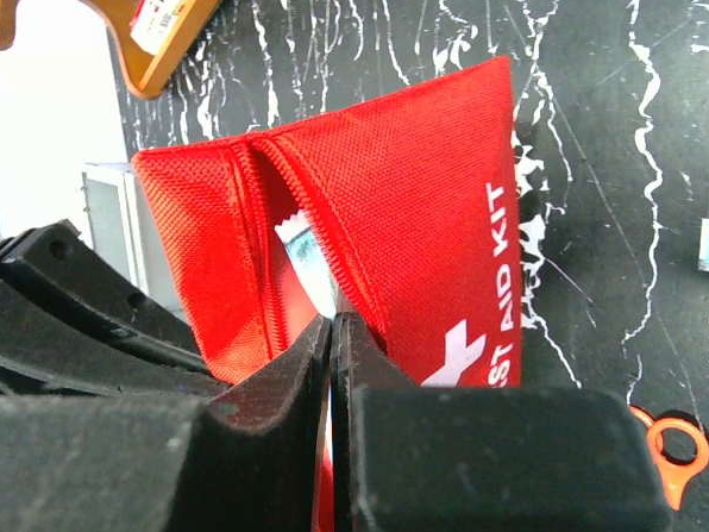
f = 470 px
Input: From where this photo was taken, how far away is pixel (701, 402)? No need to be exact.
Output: 8 in
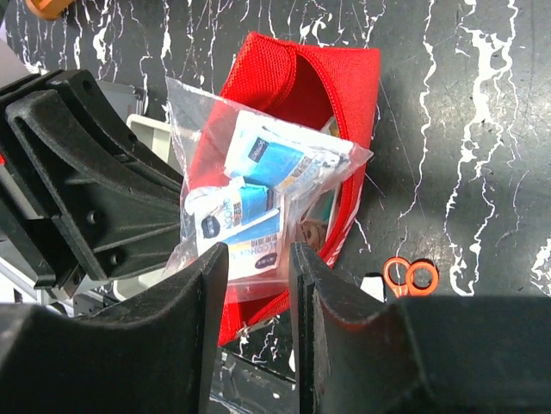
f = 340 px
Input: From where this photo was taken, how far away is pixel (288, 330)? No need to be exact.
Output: 14 in
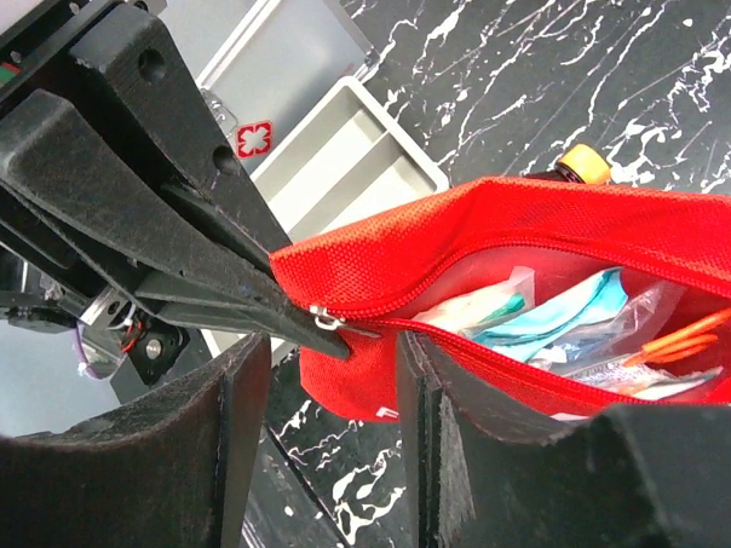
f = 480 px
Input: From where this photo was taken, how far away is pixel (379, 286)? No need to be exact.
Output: 5 in
